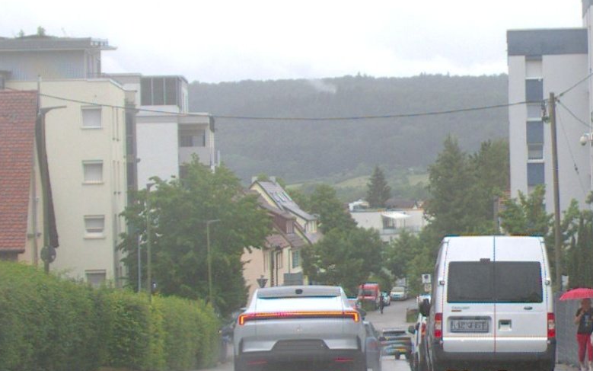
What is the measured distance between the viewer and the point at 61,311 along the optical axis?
5581 cm

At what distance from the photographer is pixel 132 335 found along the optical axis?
68.0 metres

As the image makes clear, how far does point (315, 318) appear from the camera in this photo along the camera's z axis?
37.5 metres

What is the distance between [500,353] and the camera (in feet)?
133

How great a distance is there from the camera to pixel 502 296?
4053 centimetres
